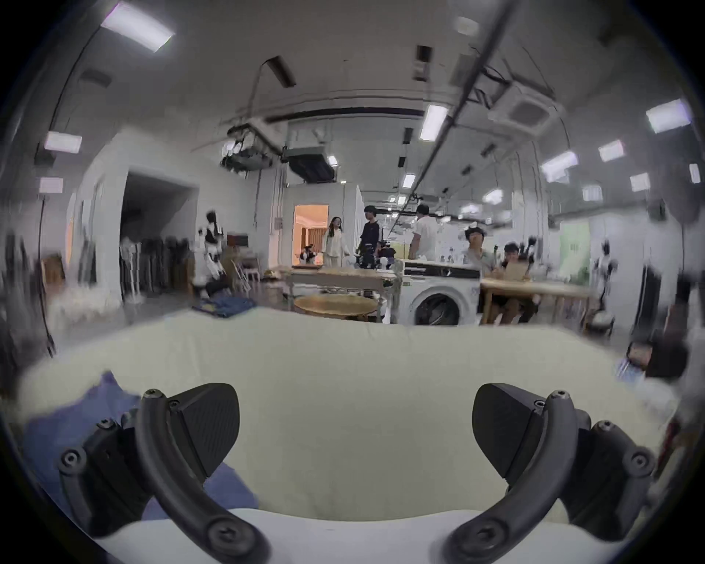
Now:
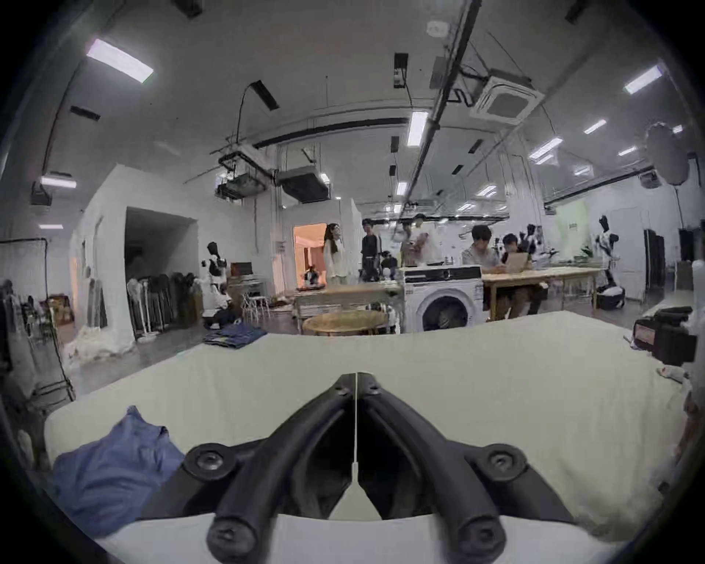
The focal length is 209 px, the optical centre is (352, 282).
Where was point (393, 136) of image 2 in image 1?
[407, 127]
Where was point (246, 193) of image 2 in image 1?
[251, 166]
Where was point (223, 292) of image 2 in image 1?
[216, 262]
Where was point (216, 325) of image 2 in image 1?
[205, 294]
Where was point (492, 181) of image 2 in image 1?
[501, 187]
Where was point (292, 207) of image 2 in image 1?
[296, 185]
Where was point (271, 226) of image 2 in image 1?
[272, 202]
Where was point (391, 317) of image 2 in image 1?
[382, 307]
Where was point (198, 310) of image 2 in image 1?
[189, 276]
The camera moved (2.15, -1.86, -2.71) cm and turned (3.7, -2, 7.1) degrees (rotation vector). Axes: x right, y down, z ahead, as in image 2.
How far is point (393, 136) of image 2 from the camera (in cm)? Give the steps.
Match in image 1: (407, 127)
Lens distortion: too large to triangulate
Depth by eye ≈ 571.7 cm
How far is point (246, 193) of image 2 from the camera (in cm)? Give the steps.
Match in image 1: (251, 166)
Lens distortion: too large to triangulate
Depth by eye ≈ 535.3 cm
